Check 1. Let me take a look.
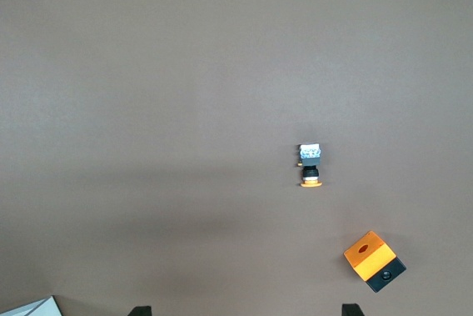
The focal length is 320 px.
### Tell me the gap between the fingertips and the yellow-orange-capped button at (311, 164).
42.7 cm

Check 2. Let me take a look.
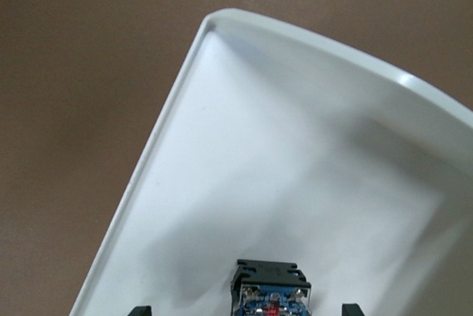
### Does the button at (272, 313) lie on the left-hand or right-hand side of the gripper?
right

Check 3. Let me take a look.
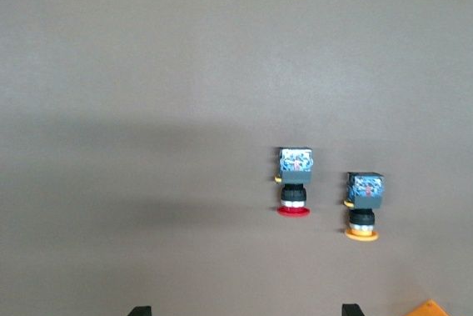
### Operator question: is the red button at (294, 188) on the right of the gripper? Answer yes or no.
yes

